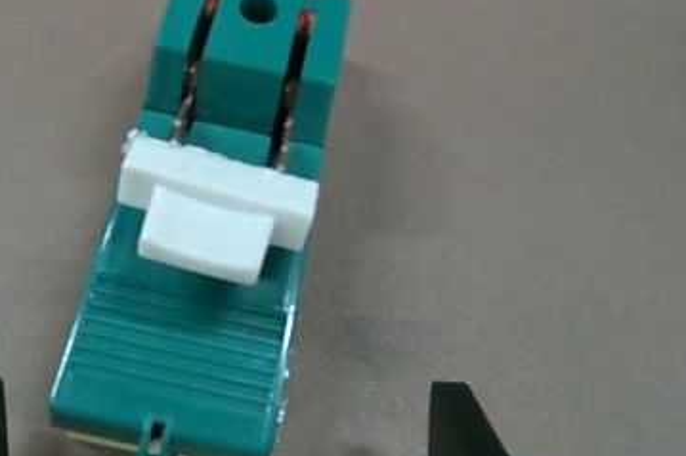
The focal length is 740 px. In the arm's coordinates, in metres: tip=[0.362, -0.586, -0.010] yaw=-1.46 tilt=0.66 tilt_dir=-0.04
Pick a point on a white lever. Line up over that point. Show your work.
White lever: pixel (211, 212)
Where the gripper would land: (217, 425)
Error right in the image ≈ -0.004 m
Error up in the image ≈ 0.029 m
Image right, in the arm's axes = (cos(yaw), sin(yaw)) = (cos(-1.46), sin(-1.46)) = (0.111, -0.994)
Image up, in the arm's axes = (-sin(yaw), cos(yaw)) = (0.994, 0.111)
Move = error right × image right + error up × image up = -0.004 × (0.111, -0.994) + 0.029 × (0.994, 0.111) = (0.028, 0.007) m
Target = tip + move = (0.362, -0.586) + (0.028, 0.007) = (0.390, -0.579) m
Distance to move = √(0.028² + 0.007²) = 0.029 m
Lined up already (within 0.02 m)? 0.029 ≥ 0.02, so no
